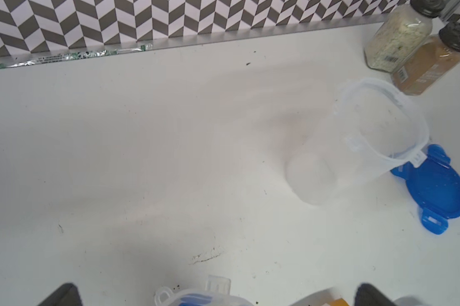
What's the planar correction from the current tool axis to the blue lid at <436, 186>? Go 310 millimeters right and 141 millimeters down.
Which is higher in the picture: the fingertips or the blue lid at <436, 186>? In the picture, the blue lid at <436, 186> appears higher than the fingertips.
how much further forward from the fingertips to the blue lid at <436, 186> 244 millimeters in the pointing direction.
